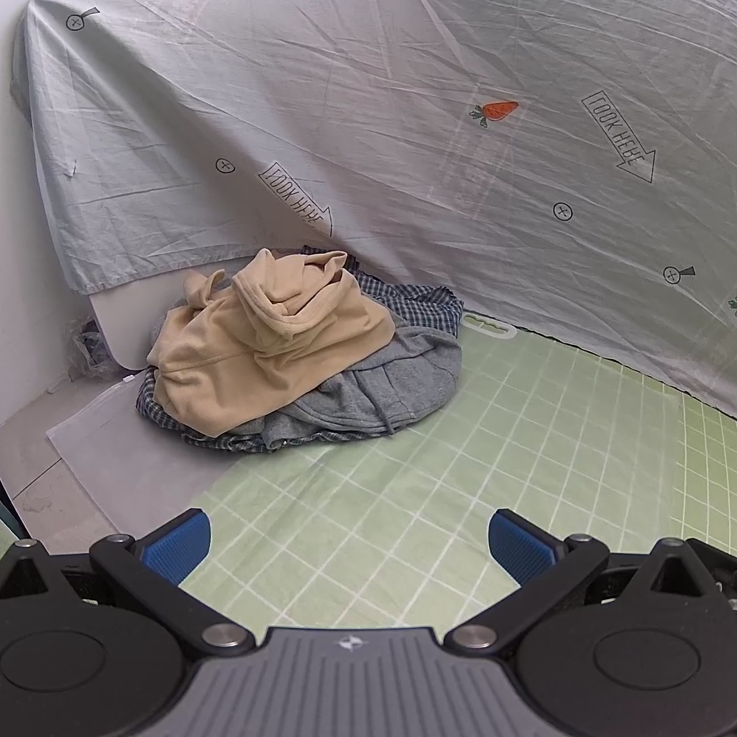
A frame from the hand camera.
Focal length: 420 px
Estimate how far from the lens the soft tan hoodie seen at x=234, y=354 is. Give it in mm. About 389 millimeters.
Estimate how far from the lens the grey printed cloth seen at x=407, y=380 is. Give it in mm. About 458 millimeters.
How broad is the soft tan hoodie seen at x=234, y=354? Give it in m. About 0.131 meters.
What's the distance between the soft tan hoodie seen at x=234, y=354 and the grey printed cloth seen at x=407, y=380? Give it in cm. About 18.8 centimeters.
